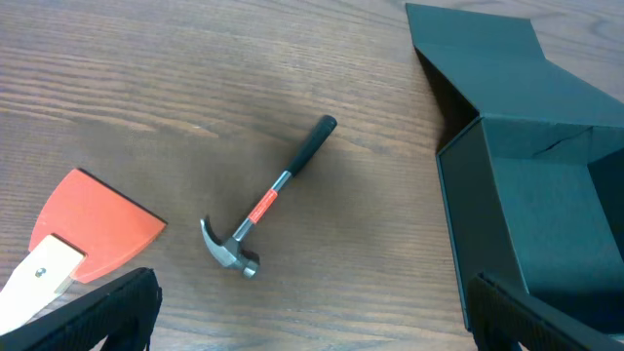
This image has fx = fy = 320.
Taking rightward in the camera view as positive, is the sideways position of the orange scraper minus that of the gripper positive or negative?
A) negative
B) positive
A
Would a sideways shift to the camera's left take the gripper toward or away from the orange scraper?
A) away from
B) toward
B
